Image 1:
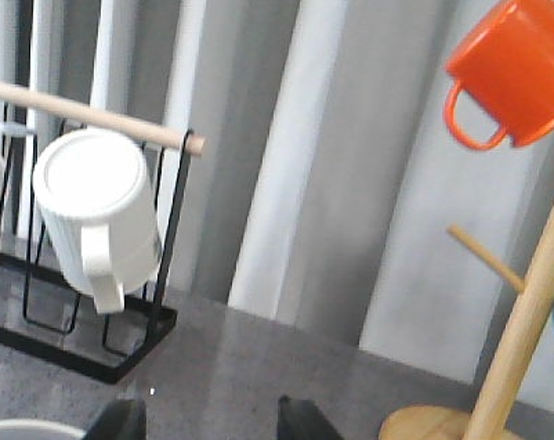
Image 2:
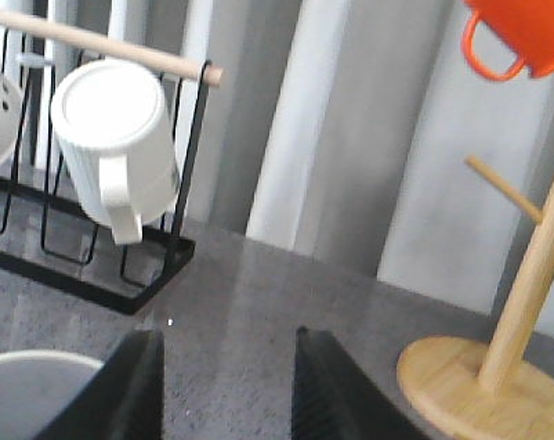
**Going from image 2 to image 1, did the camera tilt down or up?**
Up.

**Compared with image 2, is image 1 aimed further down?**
No.

